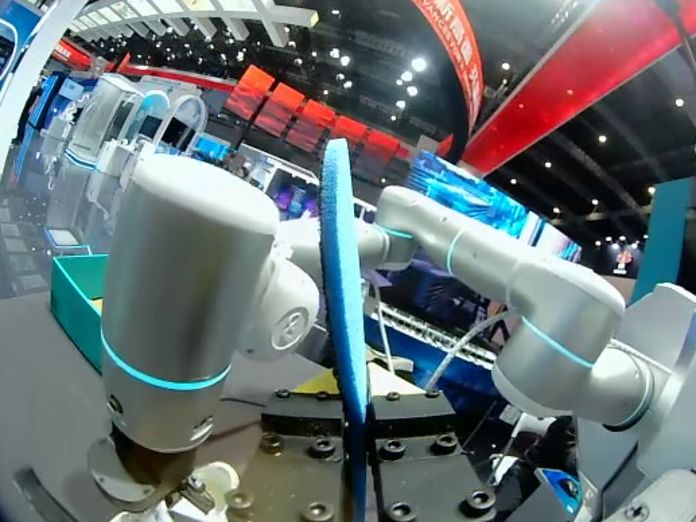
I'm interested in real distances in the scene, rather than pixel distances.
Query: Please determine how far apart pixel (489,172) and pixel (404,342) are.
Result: approx 4.96m
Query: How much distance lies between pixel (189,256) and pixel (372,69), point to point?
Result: About 6.24m.
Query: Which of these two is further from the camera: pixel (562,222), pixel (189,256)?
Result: The farther one is pixel (562,222).
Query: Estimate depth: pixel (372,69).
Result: About 4.91m from the camera.
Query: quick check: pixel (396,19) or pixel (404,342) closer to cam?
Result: Looks like pixel (404,342).
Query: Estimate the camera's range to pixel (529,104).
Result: 3.20m.
